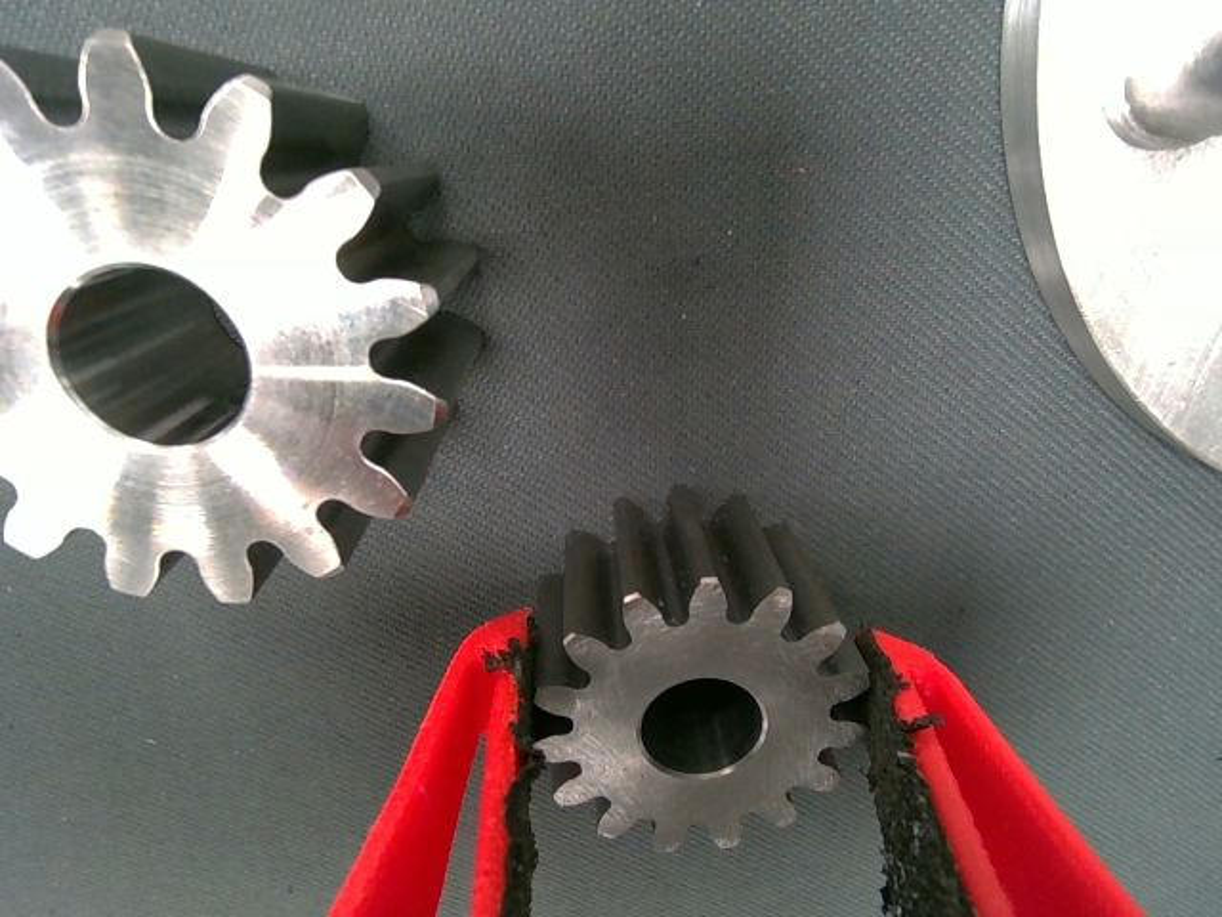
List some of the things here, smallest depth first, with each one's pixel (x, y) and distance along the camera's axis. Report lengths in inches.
- large silver metal gear: [193, 310], 2.9 in
- large silver metal gear: [686, 660], 3.3 in
- round silver metal plate: [1121, 235], 3.5 in

